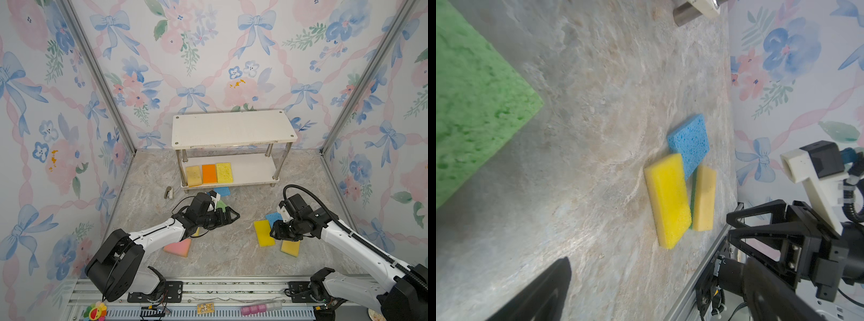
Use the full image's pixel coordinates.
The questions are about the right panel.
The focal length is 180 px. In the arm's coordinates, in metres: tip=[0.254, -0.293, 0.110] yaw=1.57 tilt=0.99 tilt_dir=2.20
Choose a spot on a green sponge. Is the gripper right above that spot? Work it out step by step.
Green sponge: pixel (453, 106)
Going straight down, the gripper lands at: (564, 231)
Offset right in the picture ≈ -0.068 m
Offset up in the picture ≈ 0.080 m
Picture right, in the arm's axes = (cos(yaw), sin(yaw)) = (cos(1.57), sin(1.57)) = (0.001, 1.000)
Picture up, in the arm's axes = (-sin(yaw), cos(yaw)) = (-1.000, 0.001)
Move = offset right × picture right + offset up × picture up = -0.068 × (0.001, 1.000) + 0.080 × (-1.000, 0.001) = (-0.080, -0.068) m
Goal = tip + move = (0.254, -0.293) + (-0.080, -0.068) = (0.174, -0.361) m
Length of the move = √((-0.080)² + (-0.068)²) = 0.105 m
Lined up (within 0.02 m)? 0.105 ≥ 0.02, so no
